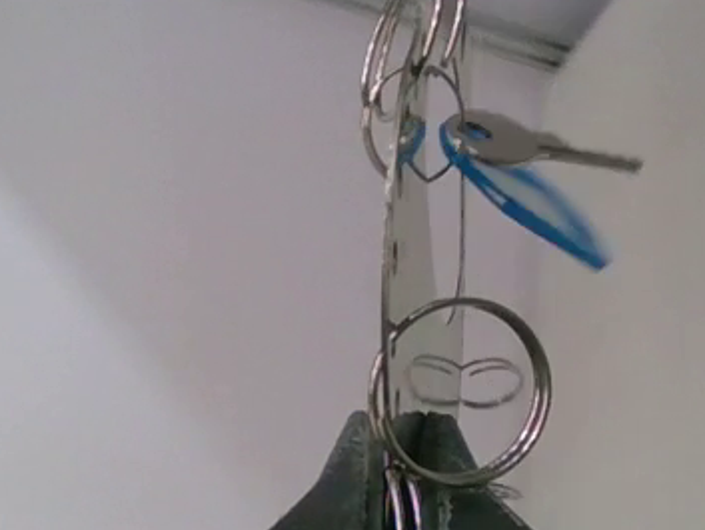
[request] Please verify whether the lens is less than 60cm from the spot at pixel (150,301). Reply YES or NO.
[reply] NO
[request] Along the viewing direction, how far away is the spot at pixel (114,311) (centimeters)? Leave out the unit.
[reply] 79.4
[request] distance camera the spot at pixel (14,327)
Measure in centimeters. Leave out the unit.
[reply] 76.8
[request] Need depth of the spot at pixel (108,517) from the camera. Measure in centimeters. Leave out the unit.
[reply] 72.4
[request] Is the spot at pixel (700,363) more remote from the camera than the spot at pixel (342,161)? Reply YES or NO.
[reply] NO
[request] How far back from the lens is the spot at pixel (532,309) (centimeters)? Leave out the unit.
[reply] 87.9
